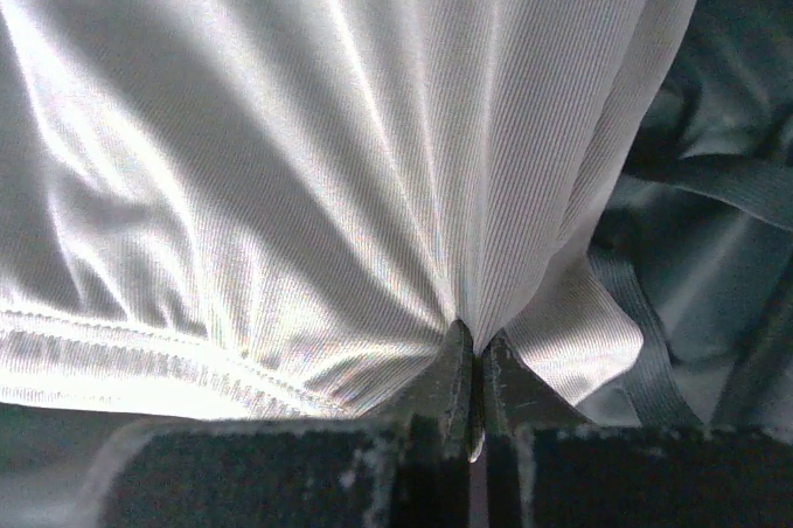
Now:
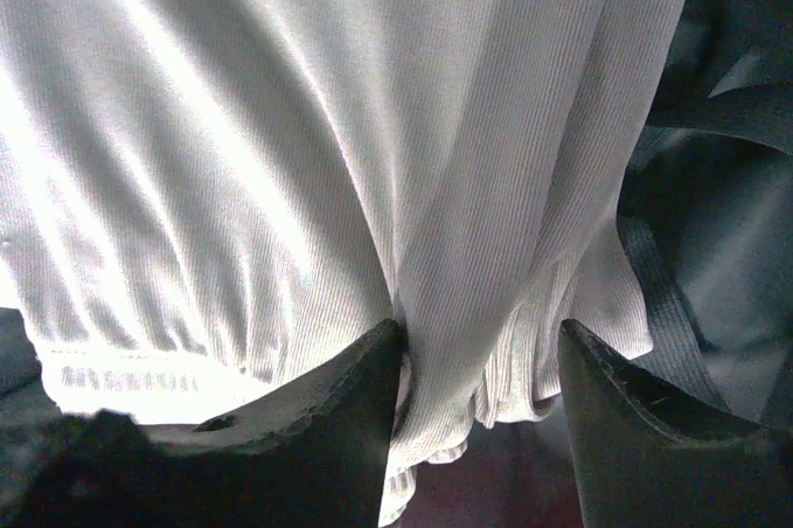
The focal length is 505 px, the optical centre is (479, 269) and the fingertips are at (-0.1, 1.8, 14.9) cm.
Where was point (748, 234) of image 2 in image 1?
[708, 272]
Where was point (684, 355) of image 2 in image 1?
[659, 369]
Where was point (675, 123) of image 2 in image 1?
[653, 177]
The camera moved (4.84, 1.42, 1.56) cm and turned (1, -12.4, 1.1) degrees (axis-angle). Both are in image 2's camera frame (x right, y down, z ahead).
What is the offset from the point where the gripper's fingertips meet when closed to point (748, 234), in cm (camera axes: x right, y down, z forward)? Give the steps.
Same point in image 1: (708, 272)
Lens distortion: small
Without the rotation = (708, 272) rotated by (-1, 12.4, -1.1) degrees = (857, 276)
Parallax in x = 857 - 748 = 109 px
Pixels from centre = 857 - 479 = 378 px
Depth = (focal length × move right - pixels from centre × move ahead) / parallax = (505 × 4.84 - 378 × 1.56) / 109 = (2444.2 - 589.68) / 109 = 1854.52 / 109 = 17.0 cm
Right of the camera = (x - centre x) × depth / focal length = (748 - 479) × 17.0 / 505 = 9.1 cm
Down from the camera = (y - centre y) × depth / focal length = (234 - 269) × 17.0 / 505 = -1.2 cm
From the fingertips = (right, down, depth) - fingertips = (9.1, -1.2, 17.0) - (-0.1, 1.8, 14.9) = (9.2, -3.0, 2.1) cm
Between the fingers? no
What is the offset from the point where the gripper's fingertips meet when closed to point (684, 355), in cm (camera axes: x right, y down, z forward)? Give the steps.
Same point in image 1: (659, 369)
Lens distortion: small
Without the rotation = (659, 369) rotated by (-1, 12.4, -1.1) degrees = (798, 385)
Parallax in x = 798 - 684 = 114 px
Pixels from centre = 798 - 479 = 319 px
Depth = (focal length × move right - pixels from centre × move ahead) / parallax = (505 × 4.84 - 319 × 1.56) / 114 = (2444.2 - 497.64) / 114 = 1946.56 / 114 = 17.1 cm
Right of the camera = (x - centre x) × depth / focal length = (684 - 479) × 17.1 / 505 = 6.9 cm
Down from the camera = (y - centre y) × depth / focal length = (355 - 269) × 17.1 / 505 = 2.9 cm
From the fingertips = (right, down, depth) - fingertips = (6.9, 2.9, 17.1) - (-0.1, 1.8, 14.9) = (7.0, 1.1, 2.2) cm
Between the fingers? no
